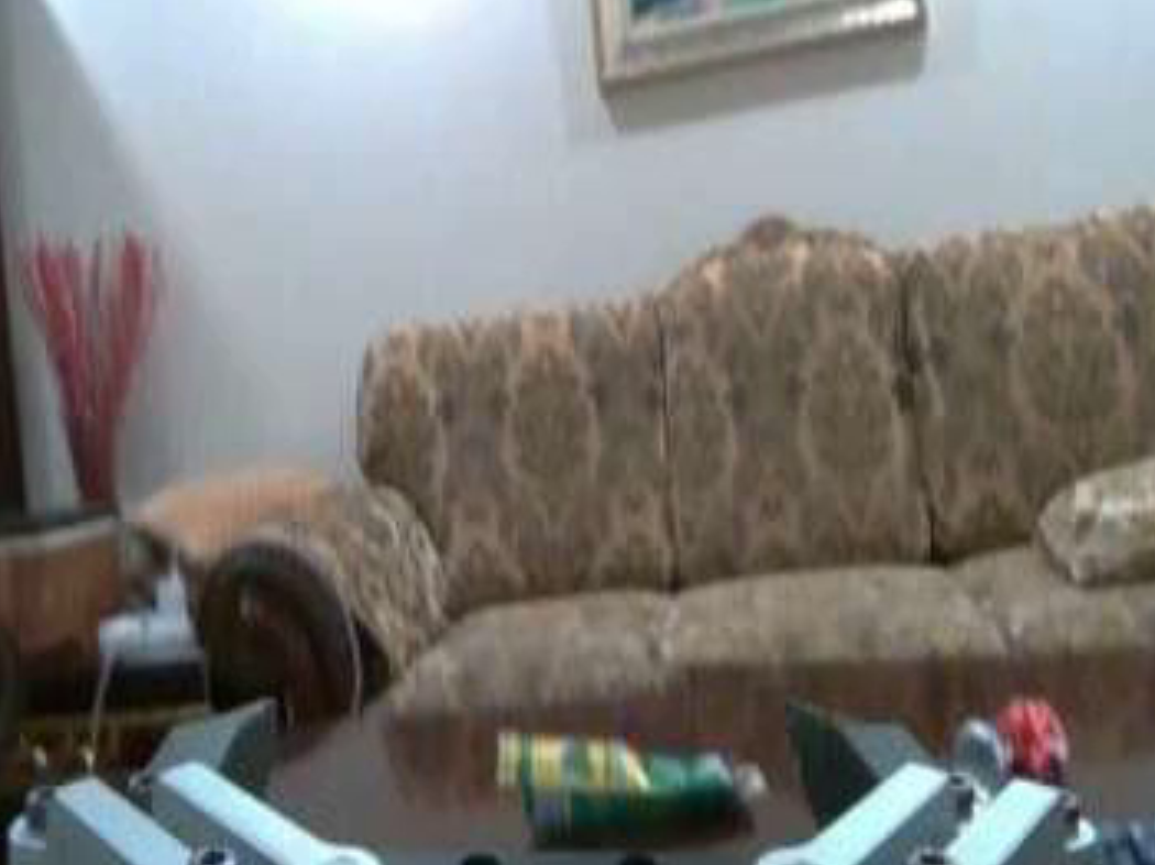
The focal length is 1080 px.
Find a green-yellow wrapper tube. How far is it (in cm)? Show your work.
Position in the image: (582, 784)
Endpoints: (499, 783), (742, 803)
Size in the image = √((742 - 499)² + (803 - 783)²) = 244 px
True size ≈ 23.5 cm
Depth = focal length × true size / size in the image = 1080 × 23.5 / 244 = 104.0 cm
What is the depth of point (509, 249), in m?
2.83
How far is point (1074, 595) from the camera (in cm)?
174.6
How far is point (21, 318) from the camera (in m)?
3.17
